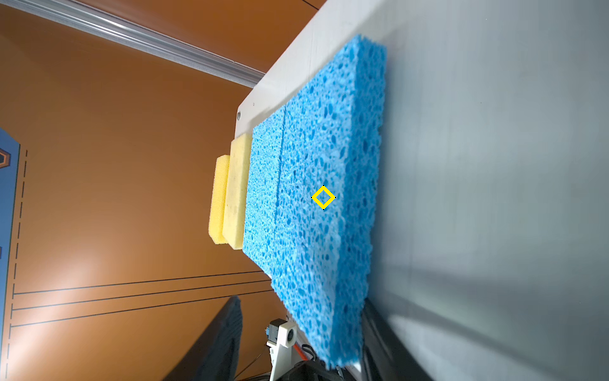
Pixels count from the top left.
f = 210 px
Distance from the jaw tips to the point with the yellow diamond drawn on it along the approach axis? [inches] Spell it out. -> one inch
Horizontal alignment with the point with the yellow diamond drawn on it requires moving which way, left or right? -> right
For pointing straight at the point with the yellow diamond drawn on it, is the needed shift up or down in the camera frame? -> up
